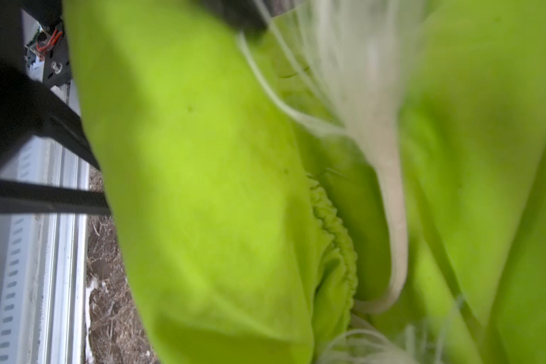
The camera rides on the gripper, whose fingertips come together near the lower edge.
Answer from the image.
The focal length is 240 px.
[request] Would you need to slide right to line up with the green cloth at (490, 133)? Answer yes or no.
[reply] Yes
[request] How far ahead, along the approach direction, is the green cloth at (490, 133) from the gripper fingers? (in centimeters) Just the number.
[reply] 3.8
